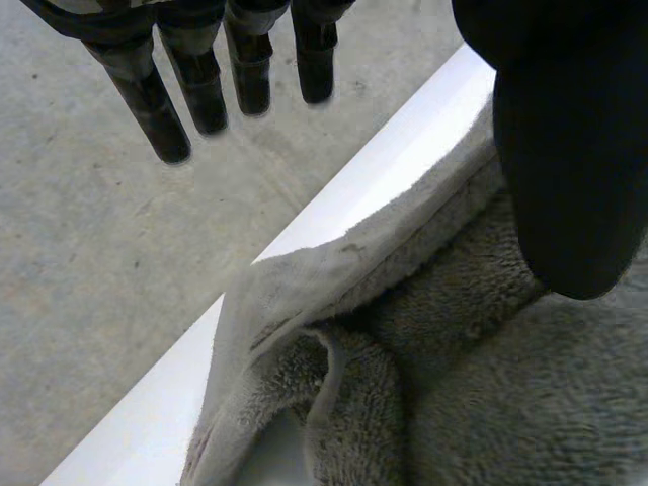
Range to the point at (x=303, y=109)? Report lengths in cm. 58.3 centimeters
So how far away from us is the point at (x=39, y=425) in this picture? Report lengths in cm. 42.6 centimeters
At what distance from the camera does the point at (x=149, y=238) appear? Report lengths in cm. 48.1 centimeters
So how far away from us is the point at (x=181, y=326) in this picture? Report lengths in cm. 49.6 centimeters
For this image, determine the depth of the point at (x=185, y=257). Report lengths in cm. 50.0 centimeters
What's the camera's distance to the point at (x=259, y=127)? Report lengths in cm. 55.1 centimeters
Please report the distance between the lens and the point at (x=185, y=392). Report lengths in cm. 33.5 centimeters
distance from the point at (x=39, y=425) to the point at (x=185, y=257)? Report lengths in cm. 23.5 centimeters
